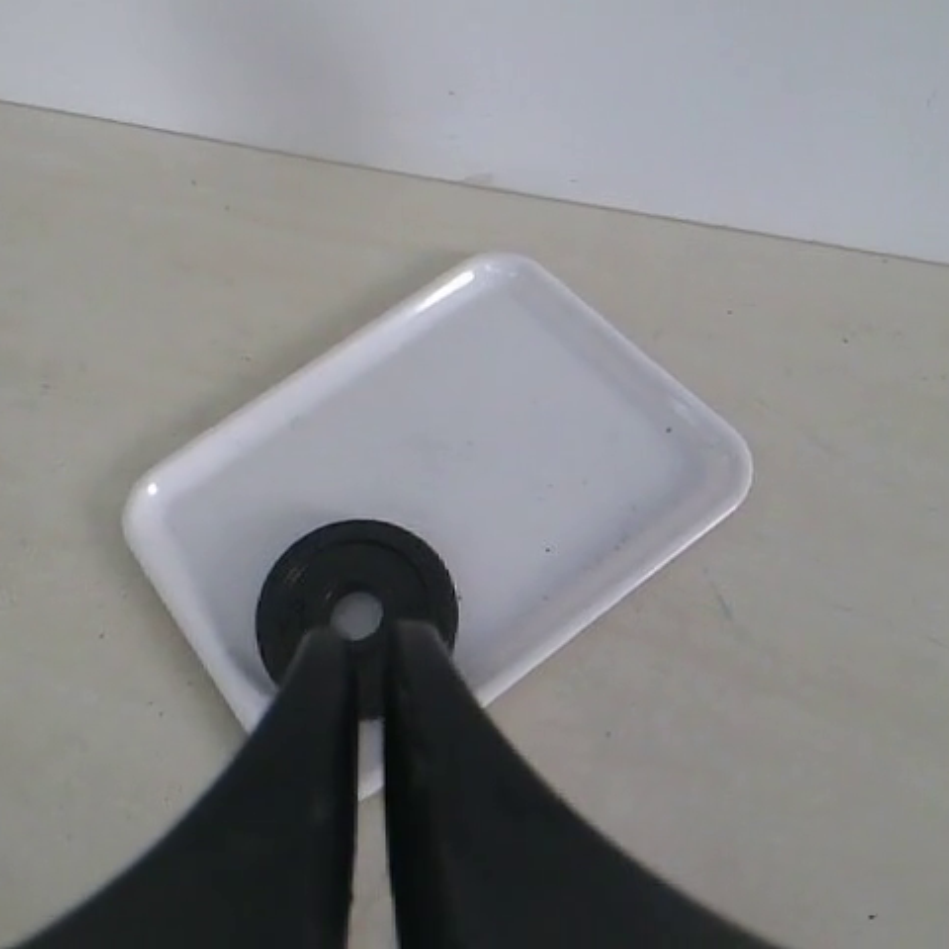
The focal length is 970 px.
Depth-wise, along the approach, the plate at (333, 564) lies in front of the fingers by 313mm.
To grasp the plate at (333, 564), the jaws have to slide left.
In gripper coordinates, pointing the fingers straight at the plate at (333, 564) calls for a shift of 12mm to the left and 150mm down.
